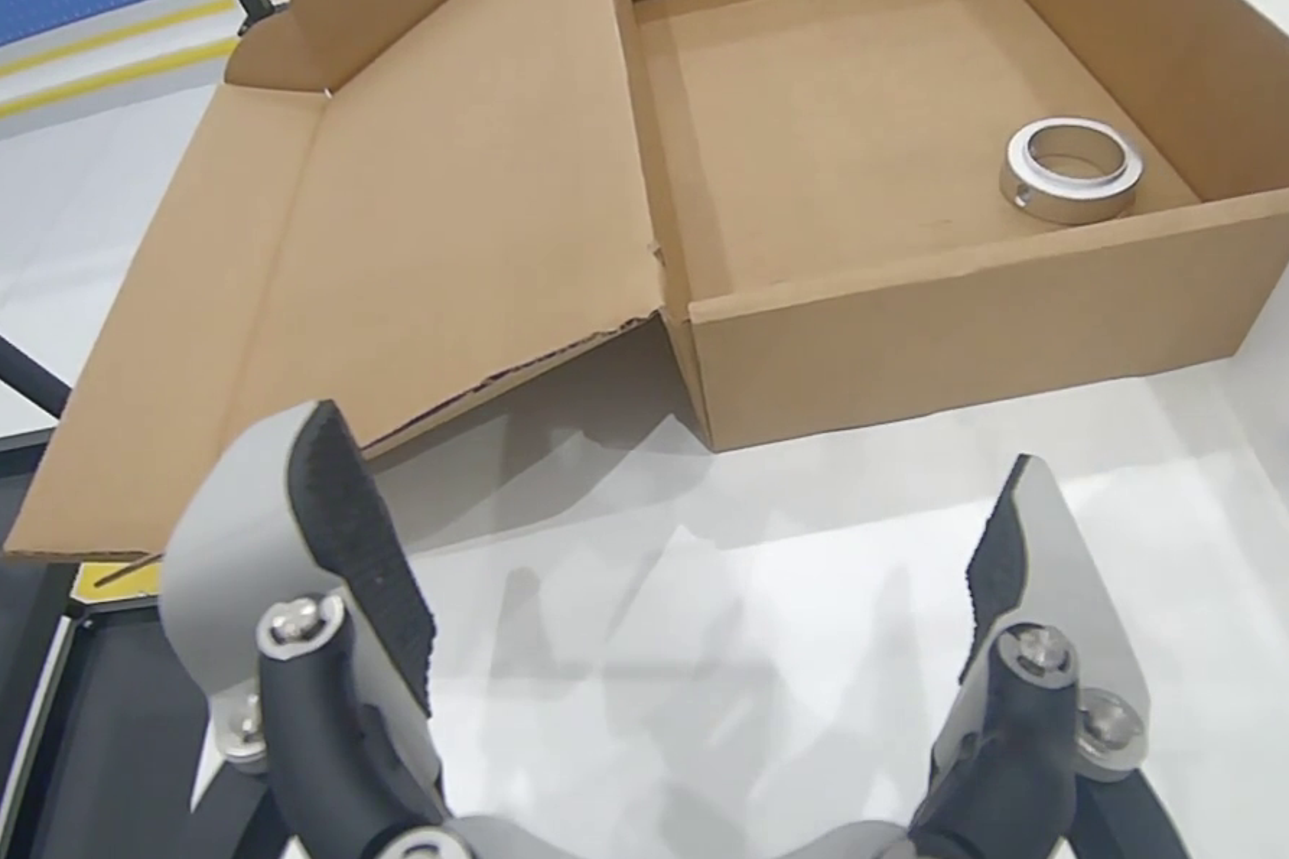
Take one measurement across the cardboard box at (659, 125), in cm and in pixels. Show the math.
Actual size ≈ 46.4 cm
Edges: (156, 216), (1261, 18)
Size in pixels = sqrt((1261 - 156)^2 + (216 - 18)^2) = 1123 px
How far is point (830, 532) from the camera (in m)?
0.21
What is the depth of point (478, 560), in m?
0.23
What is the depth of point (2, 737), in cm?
39.8
